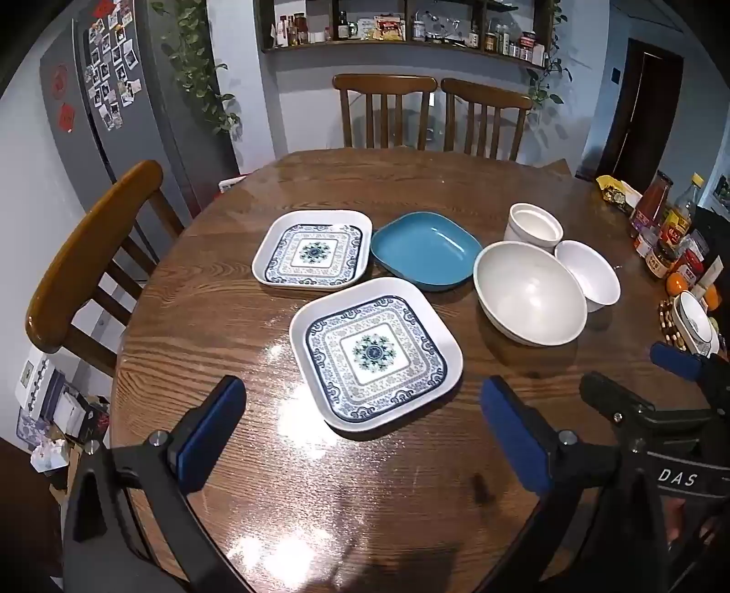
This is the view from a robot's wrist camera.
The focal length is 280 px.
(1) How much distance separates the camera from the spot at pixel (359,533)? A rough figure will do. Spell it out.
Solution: Seventeen centimetres
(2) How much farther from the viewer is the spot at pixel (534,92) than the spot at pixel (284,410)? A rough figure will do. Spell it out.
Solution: Sixty-seven centimetres
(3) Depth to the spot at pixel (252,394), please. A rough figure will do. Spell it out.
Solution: Twenty-five centimetres
